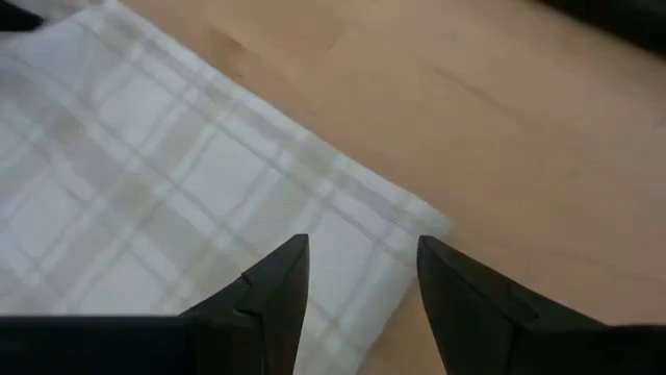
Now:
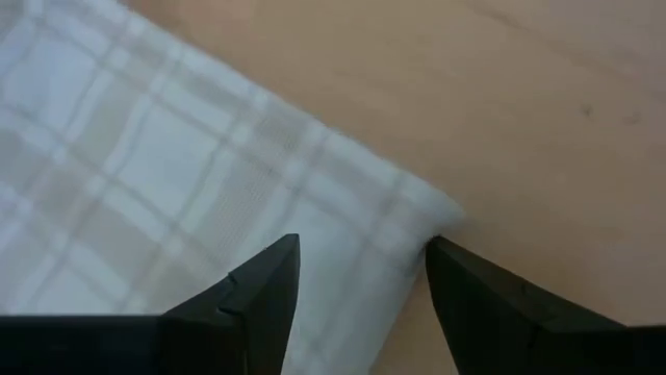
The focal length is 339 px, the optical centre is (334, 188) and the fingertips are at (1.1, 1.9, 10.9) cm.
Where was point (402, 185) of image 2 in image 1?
[406, 202]
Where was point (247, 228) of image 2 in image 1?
[283, 231]
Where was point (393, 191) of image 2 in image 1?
[399, 206]
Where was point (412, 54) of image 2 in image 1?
[418, 115]
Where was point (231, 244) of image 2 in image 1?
[269, 242]
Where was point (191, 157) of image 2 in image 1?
[243, 174]
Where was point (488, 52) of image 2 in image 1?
[473, 119]
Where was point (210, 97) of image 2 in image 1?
[262, 130]
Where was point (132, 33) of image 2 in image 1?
[205, 79]
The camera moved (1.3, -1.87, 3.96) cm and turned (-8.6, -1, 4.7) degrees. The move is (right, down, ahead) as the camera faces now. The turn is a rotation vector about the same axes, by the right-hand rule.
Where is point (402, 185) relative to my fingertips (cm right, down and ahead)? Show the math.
In image 1: (406, 202)
Lens distortion: small
With the camera's turn undone = (406, 202) rotated by (8.6, 1, -4.7) degrees = (412, 145)
Shift in y = 145 − 185 = -40 px
Pixels from centre = 145 − 188 = -43 px
Depth = (focal length × move down − pixels from centre × move ahead) / shift = (339 × (-1.87) − (-43) × 3.96) / (-40) = (-633.93 − (-170.28)) / (-40) = -463.65 / (-40) = 11.6 cm
Right of the camera = (x − centre x) × depth / focal length = (402 − 334) × 11.6 / 339 = 2.3 cm
Down from the camera = (y − centre y) × depth / focal length = (185 − 188) × 11.6 / 339 = -0.1 cm
From the fingertips = (right, down, depth) − fingertips = (2.3, -0.1, 11.6) − (1.1, 1.9, 10.9) = (1.2, -2.0, 0.7) cm
Between the fingers? maybe
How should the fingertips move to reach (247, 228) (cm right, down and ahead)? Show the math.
In image 1: (283, 231)
Lens distortion: small
With the camera's turn undone = (283, 231) rotated by (8.6, 1, -4.7) degrees = (291, 184)
Shift in x = 291 − 247 = 44 px
Pixels from centre = 291 − 334 = -43 px
Depth = (focal length × move right − pixels from centre × move ahead) / shift = (339 × 1.3 − (-43) × 3.96) / 44 = (440.7 − (-170.28)) / 44 = 610.98 / 44 = 13.9 cm
Right of the camera = (x − centre x) × depth / focal length = (247 − 334) × 13.9 / 339 = -3.6 cm
Down from the camera = (y − centre y) × depth / focal length = (228 − 188) × 13.9 / 339 = 1.6 cm
From the fingertips = (right, down, depth) − fingertips = (-3.6, 1.6, 13.9) − (1.1, 1.9, 10.9) = (-4.7, -0.3, 3.0) cm
Between the fingers? no
